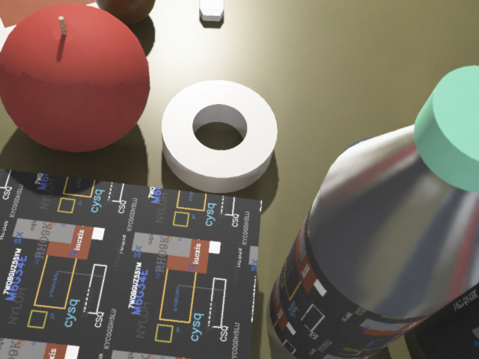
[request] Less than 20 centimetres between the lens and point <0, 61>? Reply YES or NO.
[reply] NO.
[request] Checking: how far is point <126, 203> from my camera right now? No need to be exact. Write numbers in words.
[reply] Twenty-nine centimetres.
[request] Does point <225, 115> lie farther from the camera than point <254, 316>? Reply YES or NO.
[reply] YES.
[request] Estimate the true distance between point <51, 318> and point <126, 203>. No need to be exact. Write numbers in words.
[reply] Seven centimetres.
